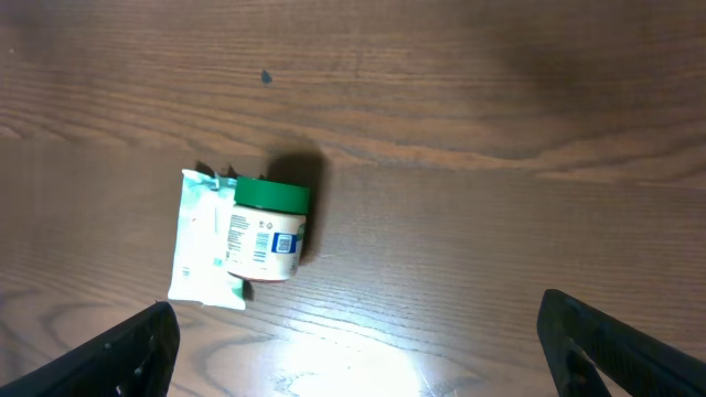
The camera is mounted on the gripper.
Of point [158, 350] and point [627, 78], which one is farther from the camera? Point [627, 78].
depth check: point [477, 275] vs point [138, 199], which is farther Point [138, 199].
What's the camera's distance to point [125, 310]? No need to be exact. Roughly 39 centimeters.
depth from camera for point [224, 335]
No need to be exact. Roughly 37 centimeters.
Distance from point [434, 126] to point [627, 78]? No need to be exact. Roughly 16 centimeters.
